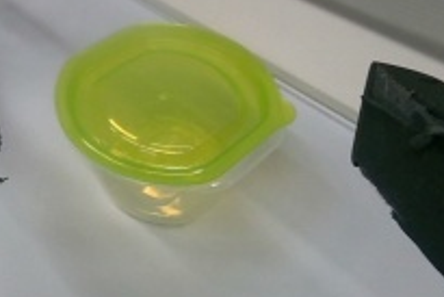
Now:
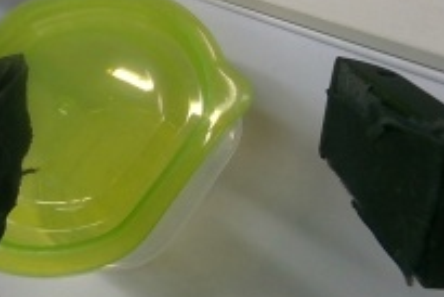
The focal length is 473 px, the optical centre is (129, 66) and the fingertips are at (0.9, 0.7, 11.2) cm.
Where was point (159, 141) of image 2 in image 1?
[220, 136]
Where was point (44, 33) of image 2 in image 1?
[156, 47]
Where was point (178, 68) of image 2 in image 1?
[245, 92]
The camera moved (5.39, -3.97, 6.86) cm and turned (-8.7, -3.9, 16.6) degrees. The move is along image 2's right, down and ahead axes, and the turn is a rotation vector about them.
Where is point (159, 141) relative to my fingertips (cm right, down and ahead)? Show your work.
In image 1: (220, 136)
Lens distortion: small
Corrected for the turn = (220, 136) rotated by (8.7, 3.9, -16.6) degrees = (259, 31)
Parallax in y = 31 - 141 = -110 px
Pixels from centre = 31 - 66 = -35 px
Depth = (focal length × move down - pixels from centre × move ahead) / parallax = (473 × (-3.97) - (-35) × 6.86) / (-110) = (-1877.81 - (-240.1)) / (-110) = -1637.71 / (-110) = 14.9 cm
Right of the camera = (x - centre x) × depth / focal length = (159 - 129) × 14.9 / 473 = 0.9 cm
Down from the camera = (y - centre y) × depth / focal length = (141 - 66) × 14.9 / 473 = 2.4 cm
From the fingertips = (right, down, depth) - fingertips = (0.9, 2.4, 14.9) - (0.9, 0.7, 11.2) = (0.0, 1.7, 3.7) cm
Between the fingers? no
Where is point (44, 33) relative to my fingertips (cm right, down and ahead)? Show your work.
In image 1: (156, 47)
Lens distortion: small
Corrected for the turn = (156, 47) rotated by (8.7, 3.9, -16.6) degrees = (172, -37)
Parallax in x = 172 - 44 = 128 px
Pixels from centre = 172 - 129 = 43 px
Depth = (focal length × move right - pixels from centre × move ahead) / parallax = (473 × 5.39 - 43 × 6.86) / 128 = (2549.47 - 294.98) / 128 = 2254.49 / 128 = 17.6 cm
Right of the camera = (x - centre x) × depth / focal length = (44 - 129) × 17.6 / 473 = -3.2 cm
Down from the camera = (y - centre y) × depth / focal length = (33 - 66) × 17.6 / 473 = -1.2 cm
From the fingertips = (right, down, depth) - fingertips = (-3.2, -1.2, 17.6) - (0.9, 0.7, 11.2) = (-4.1, -1.9, 6.4) cm
Between the fingers? no
